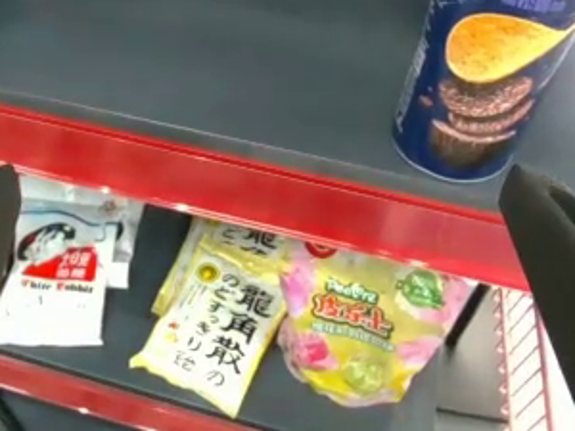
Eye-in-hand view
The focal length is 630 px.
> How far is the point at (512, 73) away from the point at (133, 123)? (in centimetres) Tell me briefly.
The estimated distance from the point at (133, 123) to the point at (512, 73) is 19.8 cm.
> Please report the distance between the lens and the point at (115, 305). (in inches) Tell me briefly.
The point at (115, 305) appears at a camera distance of 29.5 in.
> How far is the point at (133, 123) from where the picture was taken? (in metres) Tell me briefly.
Along the camera's viewing axis, the point at (133, 123) is 0.356 m out.
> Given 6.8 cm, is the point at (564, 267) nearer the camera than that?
no
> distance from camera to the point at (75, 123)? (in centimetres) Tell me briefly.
From the lens, the point at (75, 123) is about 36.0 cm away.
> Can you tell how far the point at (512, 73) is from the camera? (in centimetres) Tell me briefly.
From the viewpoint of this photo, the point at (512, 73) is 29.1 cm away.
